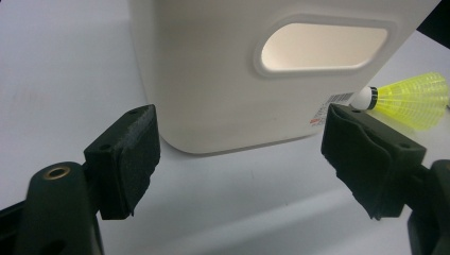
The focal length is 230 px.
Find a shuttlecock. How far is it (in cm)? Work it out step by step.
Location: (409, 98)
Edge pixels: (396, 82), (406, 125)
Apparent size = √((406 - 396)² + (125 - 82)²) = 44 px
Actual size ≈ 5.0 cm
Depth = focal length × actual size / apparent size = 230 × 5.0 / 44 = 26.1 cm
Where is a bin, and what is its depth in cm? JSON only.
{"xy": [239, 68], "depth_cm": 11.2}
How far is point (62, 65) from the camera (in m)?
0.212
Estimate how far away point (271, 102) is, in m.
0.143
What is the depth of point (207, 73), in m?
0.111
